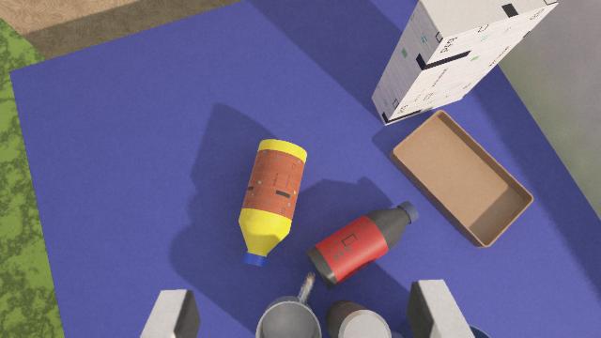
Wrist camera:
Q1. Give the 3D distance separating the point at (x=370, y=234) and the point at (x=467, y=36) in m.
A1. 0.252m

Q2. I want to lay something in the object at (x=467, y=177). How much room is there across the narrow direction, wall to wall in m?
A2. 0.108m

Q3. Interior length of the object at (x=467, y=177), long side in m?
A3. 0.186m

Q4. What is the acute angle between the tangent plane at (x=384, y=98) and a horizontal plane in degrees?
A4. 90 deg

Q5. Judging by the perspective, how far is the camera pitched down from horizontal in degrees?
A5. 73 deg

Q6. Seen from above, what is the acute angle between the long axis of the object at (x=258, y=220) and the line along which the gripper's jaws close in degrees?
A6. 75 deg

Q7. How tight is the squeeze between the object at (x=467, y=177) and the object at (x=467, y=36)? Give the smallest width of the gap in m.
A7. 0.011m

